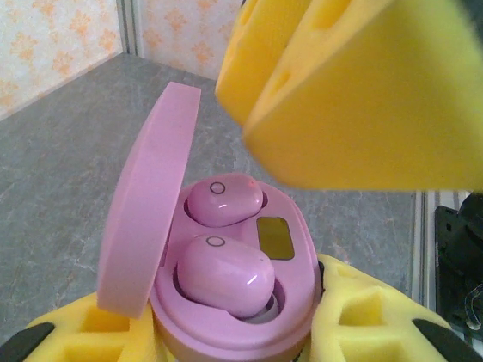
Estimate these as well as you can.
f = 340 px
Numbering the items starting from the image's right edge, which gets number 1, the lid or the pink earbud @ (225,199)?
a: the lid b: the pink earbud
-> b
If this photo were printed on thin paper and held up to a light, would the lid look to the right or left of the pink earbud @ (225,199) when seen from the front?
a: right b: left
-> b
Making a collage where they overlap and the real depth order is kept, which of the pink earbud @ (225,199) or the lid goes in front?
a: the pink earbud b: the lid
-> b
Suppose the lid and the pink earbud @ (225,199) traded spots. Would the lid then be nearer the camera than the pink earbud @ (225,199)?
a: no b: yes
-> a
